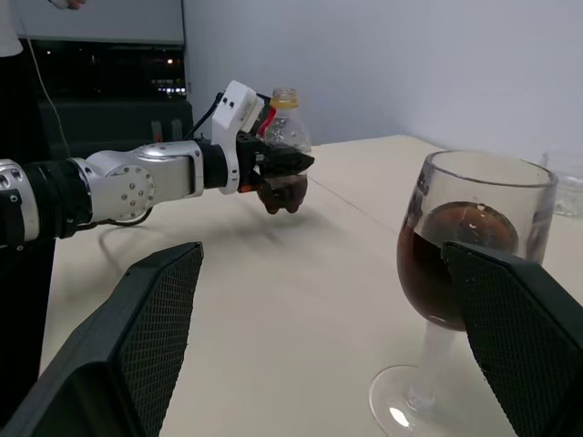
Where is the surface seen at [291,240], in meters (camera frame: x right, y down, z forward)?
(0.003, 0.028, 0.443)

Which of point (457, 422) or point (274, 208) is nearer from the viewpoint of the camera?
point (457, 422)

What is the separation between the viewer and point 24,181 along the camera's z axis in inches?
11.23

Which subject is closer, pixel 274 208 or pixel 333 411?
pixel 333 411

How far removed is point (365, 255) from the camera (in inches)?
16.60

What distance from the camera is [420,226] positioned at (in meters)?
0.20

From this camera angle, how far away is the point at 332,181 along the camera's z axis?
24.59 inches

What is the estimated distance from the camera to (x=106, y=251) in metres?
0.41

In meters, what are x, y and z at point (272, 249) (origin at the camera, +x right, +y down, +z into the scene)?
(-0.018, 0.038, 0.423)

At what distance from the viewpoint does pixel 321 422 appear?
0.792 feet

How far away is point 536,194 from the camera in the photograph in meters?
0.17

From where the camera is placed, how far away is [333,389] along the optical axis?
0.26 metres

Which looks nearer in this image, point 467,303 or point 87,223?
point 467,303

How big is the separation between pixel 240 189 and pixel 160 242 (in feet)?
0.38

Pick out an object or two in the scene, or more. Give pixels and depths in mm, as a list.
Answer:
- bottle [283,137]: 462 mm

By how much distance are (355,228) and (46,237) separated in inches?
13.44

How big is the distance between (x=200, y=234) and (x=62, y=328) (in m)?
0.18

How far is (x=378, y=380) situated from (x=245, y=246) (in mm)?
215
